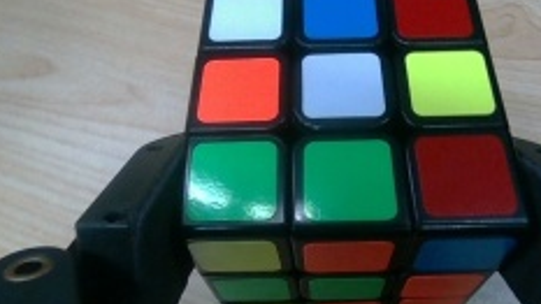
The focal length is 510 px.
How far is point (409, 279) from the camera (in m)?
0.087
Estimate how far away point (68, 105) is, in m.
0.166
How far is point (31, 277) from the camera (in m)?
0.063
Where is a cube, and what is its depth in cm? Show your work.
Position in the image: (356, 212)
Edge pixels: (189, 157), (509, 146)
Span in the image = sqrt((509 - 189)**2 + (157 - 146)**2) = 320 px
Actual span ~ 5.1 cm
Depth = focal length * actual span / span in the image = 510 * 5.1 / 320 = 8.1 cm
